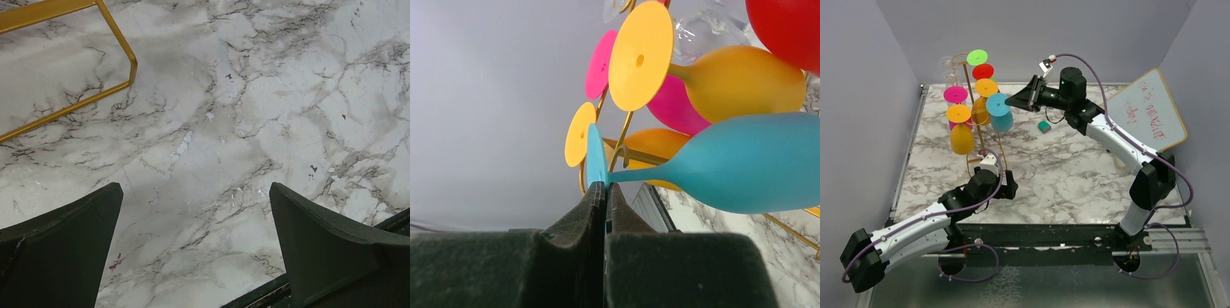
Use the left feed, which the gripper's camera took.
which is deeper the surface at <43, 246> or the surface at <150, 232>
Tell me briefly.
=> That's the surface at <150, 232>.
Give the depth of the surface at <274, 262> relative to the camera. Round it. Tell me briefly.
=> The surface at <274, 262> sits about 26 cm away.
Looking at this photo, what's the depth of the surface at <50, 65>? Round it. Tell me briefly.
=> Around 20 cm.
